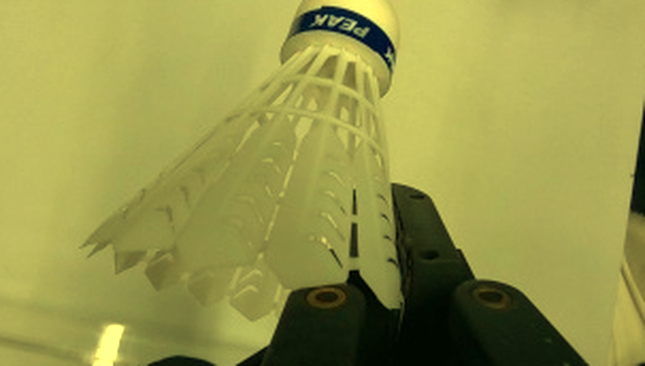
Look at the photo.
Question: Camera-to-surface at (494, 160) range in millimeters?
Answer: 292

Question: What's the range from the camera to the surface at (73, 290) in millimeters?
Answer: 273

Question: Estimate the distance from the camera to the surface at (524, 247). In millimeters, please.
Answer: 286

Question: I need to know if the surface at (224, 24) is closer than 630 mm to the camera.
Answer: yes

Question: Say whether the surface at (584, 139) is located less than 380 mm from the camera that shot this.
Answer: yes

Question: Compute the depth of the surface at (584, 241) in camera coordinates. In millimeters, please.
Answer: 288

